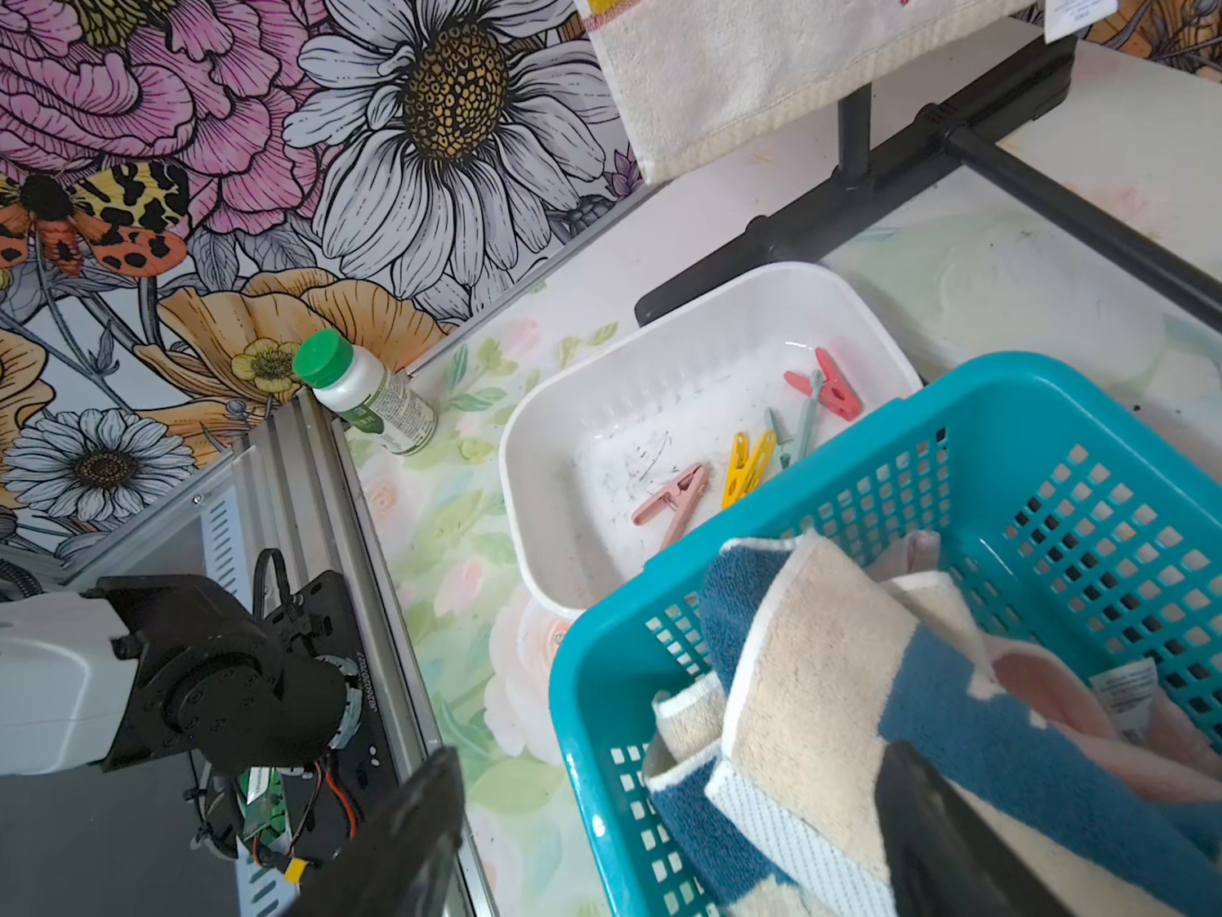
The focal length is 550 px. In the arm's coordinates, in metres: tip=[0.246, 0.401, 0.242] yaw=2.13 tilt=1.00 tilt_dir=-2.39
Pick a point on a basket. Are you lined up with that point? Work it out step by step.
Basket: at (1110, 559)
Going straight down, the gripper lands at: (769, 776)
Error right in the picture: about 0.147 m
Error up in the picture: about 0.079 m
Picture right, in the arm's axes = (cos(yaw), sin(yaw)) = (cos(2.13), sin(2.13)) = (-0.531, 0.848)
Picture up, in the arm's axes = (-sin(yaw), cos(yaw)) = (-0.848, -0.531)
Move = error right * picture right + error up * picture up = 0.147 * (-0.531, 0.848) + 0.079 * (-0.848, -0.531) = (-0.145, 0.083) m
Target = tip + move = (0.246, 0.401) + (-0.145, 0.083) = (0.101, 0.484) m
Length of the move = sqrt((-0.145)^2 + 0.083^2) = 0.167 m
Lined up (within 0.02 m)? 0.167 >= 0.02, so no
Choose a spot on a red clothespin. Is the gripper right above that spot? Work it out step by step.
Red clothespin: at (838, 395)
Going straight down, the gripper lands at: (769, 776)
Error right in the picture: about 0.049 m
Error up in the picture: about 0.210 m
Picture right, in the arm's axes = (cos(yaw), sin(yaw)) = (cos(2.13), sin(2.13)) = (-0.531, 0.848)
Picture up, in the arm's axes = (-sin(yaw), cos(yaw)) = (-0.848, -0.531)
Move = error right * picture right + error up * picture up = 0.049 * (-0.531, 0.848) + 0.210 * (-0.848, -0.531) = (-0.204, -0.070) m
Target = tip + move = (0.246, 0.401) + (-0.204, -0.070) = (0.042, 0.331) m
Length of the move = sqrt((-0.204)^2 + (-0.070)^2) = 0.216 m
Lined up (within 0.02 m)? 0.216 >= 0.02, so no
